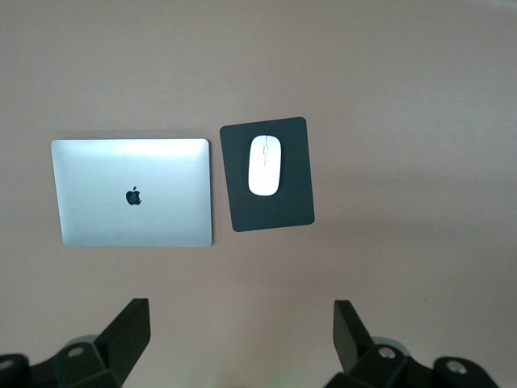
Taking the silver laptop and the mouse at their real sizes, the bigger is the silver laptop.
